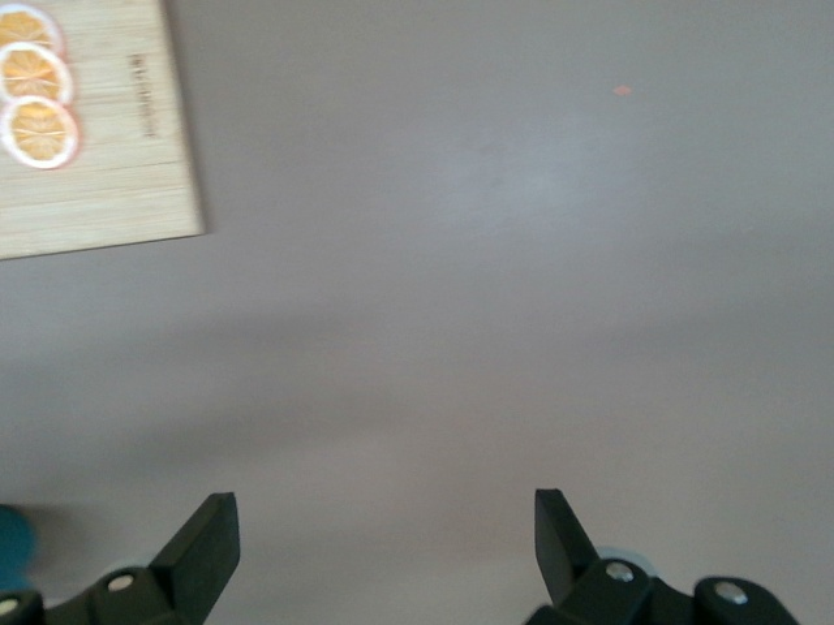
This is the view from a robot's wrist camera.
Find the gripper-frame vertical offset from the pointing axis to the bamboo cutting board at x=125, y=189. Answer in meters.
up 0.137 m
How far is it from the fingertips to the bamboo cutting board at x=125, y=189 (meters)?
0.407 m
